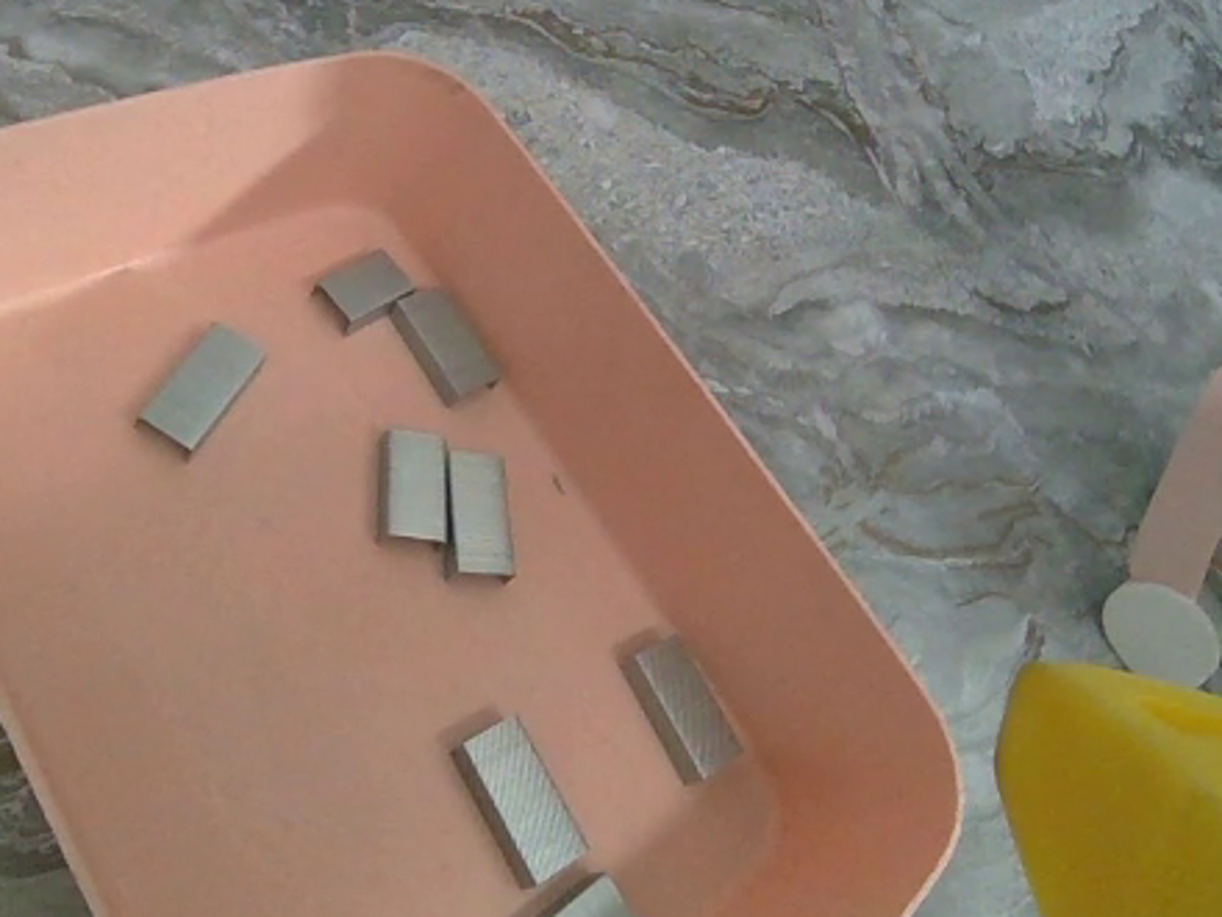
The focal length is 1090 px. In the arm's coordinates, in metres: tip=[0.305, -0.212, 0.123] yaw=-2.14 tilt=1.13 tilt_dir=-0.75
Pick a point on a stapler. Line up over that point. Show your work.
Stapler: at (1212, 468)
Going straight down, the gripper lands at: (257, 911)
Offset right in the picture ≈ 0.195 m
Offset up in the picture ≈ 0.091 m
Picture right, in the arm's axes = (cos(yaw), sin(yaw)) = (cos(-2.14), sin(-2.14)) = (-0.539, -0.842)
Picture up, in the arm's axes = (-sin(yaw), cos(yaw)) = (0.842, -0.539)
Move = offset right × picture right + offset up × picture up = 0.195 × (-0.539, -0.842) + 0.091 × (0.842, -0.539) = (-0.028, -0.213) m
Target = tip + move = (0.305, -0.212) + (-0.028, -0.213) = (0.277, -0.425) m
Distance to move = √((-0.028)² + (-0.213)²) = 0.215 m
Lined up before the move (within 0.02 m)? 0.215 ≥ 0.02, so no
